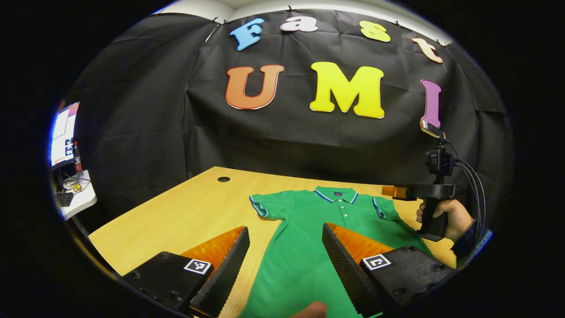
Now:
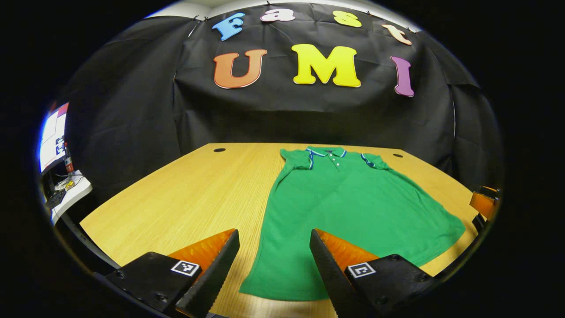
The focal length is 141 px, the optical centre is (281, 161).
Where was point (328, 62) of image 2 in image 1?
[350, 87]
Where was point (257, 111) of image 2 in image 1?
[268, 138]
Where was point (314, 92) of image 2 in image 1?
[331, 122]
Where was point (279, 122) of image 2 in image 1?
[290, 153]
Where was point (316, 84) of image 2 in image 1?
[334, 113]
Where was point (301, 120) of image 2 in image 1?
[314, 152]
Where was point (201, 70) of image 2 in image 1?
[213, 83]
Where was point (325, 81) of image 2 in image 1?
[344, 109]
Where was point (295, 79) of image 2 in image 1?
[312, 105]
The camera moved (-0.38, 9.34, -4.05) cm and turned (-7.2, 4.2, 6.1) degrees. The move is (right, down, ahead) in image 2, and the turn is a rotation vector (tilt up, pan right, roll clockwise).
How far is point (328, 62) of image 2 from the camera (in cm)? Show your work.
Same point in image 1: (350, 87)
Lens distortion: too large to triangulate
Depth by eye ≈ 51.9 cm
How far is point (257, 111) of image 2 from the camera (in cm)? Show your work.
Same point in image 1: (268, 138)
Lens distortion: too large to triangulate
Depth by eye ≈ 66.6 cm
